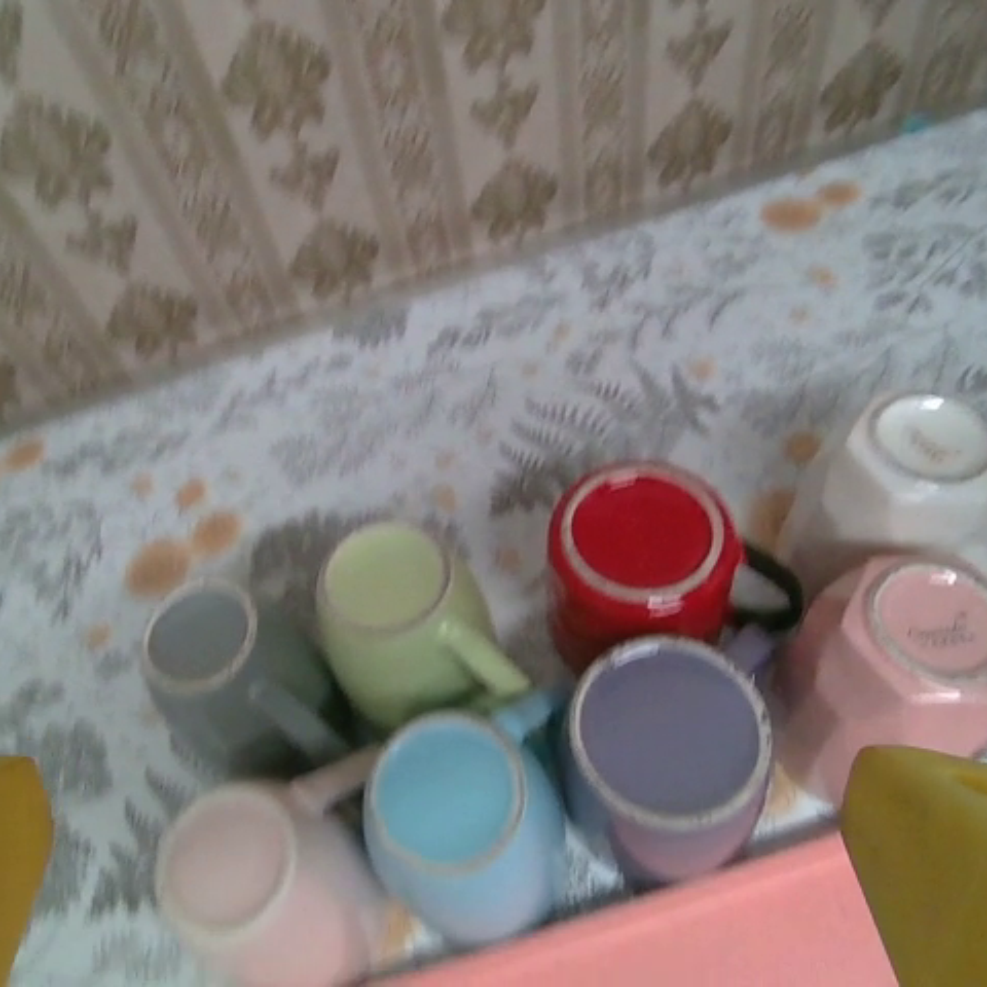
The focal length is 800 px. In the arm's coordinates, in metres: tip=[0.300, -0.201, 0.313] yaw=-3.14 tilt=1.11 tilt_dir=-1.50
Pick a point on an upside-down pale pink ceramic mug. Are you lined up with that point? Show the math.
Upside-down pale pink ceramic mug: pixel (932, 628)
Spot straight below the gripper: below the image
Error right in the image ≈ 0.152 m
Error up in the image ≈ 0.104 m
Image right, in the arm's axes = (cos(yaw), sin(yaw)) = (cos(-3.14), sin(-3.14)) = (-1.000, -0.002)
Image up, in the arm's axes = (-sin(yaw), cos(yaw)) = (0.002, -1.000)
Move = error right * image right + error up * image up = 0.152 * (-1.000, -0.002) + 0.104 * (0.002, -1.000) = (-0.152, -0.104) m
Goal = tip + move = (0.300, -0.201) + (-0.152, -0.104) = (0.148, -0.305) m
Distance to move = sqrt((-0.152)^2 + (-0.104)^2) = 0.184 m
Lined up (within 0.02 m)? 0.184 >= 0.02, so no
